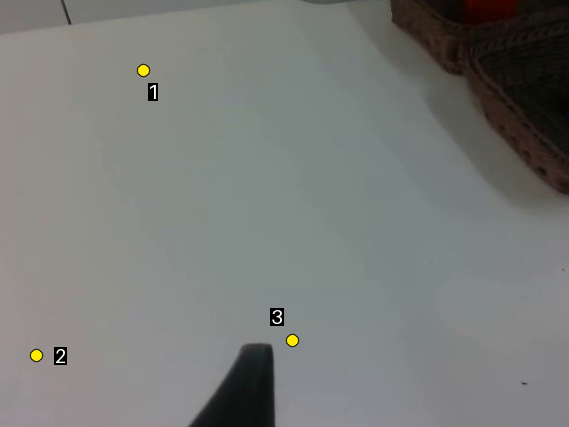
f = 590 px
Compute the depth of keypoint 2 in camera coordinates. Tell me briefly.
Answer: Keypoint 2 sits about 0.436 m away.
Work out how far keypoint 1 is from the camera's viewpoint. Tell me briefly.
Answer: The camera is 0.669 m from keypoint 1.
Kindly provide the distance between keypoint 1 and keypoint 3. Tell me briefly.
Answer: That's roughly 0.381 m.
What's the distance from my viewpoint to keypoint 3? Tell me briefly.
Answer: Roughly 0.439 m.
